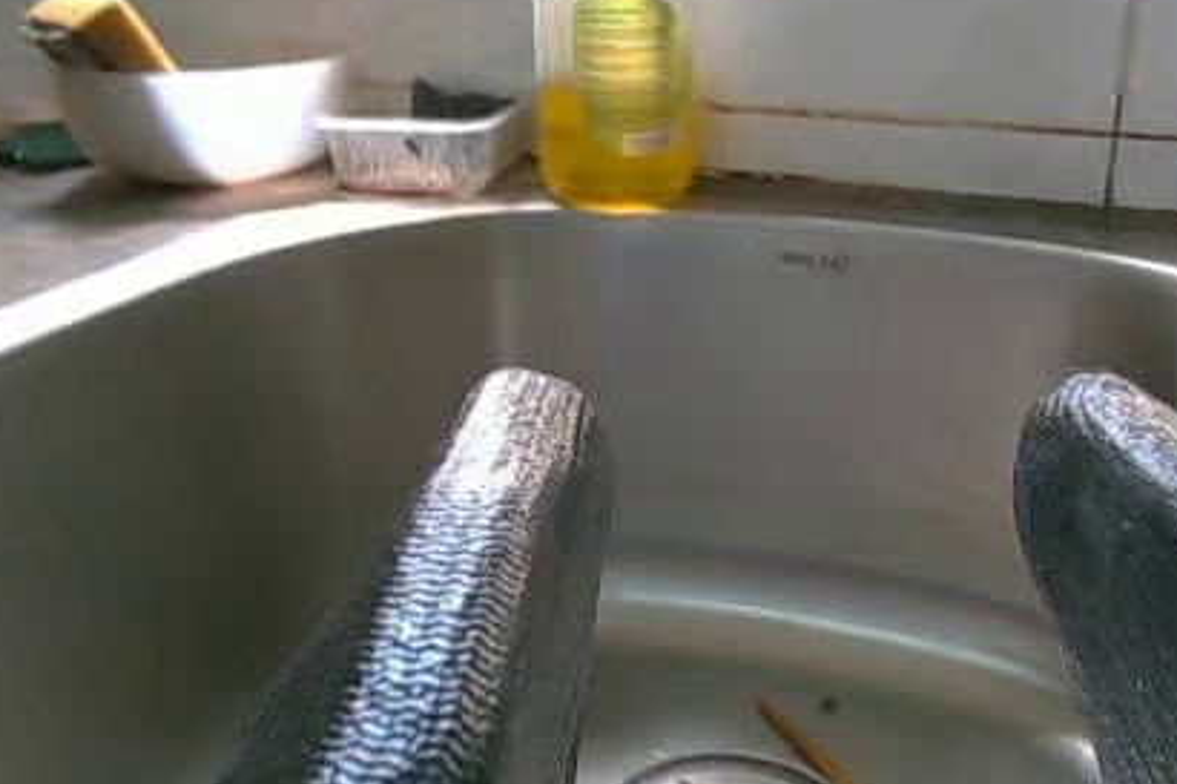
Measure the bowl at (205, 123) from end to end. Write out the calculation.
Physical size ≈ 10.7 cm
Endpoints: (71, 128), (318, 120)
Size in the image = √((318 − 71)² + (128 − 120)²) = 247 px
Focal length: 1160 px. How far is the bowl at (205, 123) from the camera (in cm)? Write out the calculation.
Depth = focal length × physical size / size in the image = 1160 × 10.7 / 247 = 50.3 cm
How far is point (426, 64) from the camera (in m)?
0.57
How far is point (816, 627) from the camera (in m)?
0.51
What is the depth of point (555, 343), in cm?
50.6
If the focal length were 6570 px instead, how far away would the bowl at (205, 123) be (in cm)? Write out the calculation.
Depth = focal length × physical size / size in the image = 6570 × 10.7 / 247 = 284.6 cm
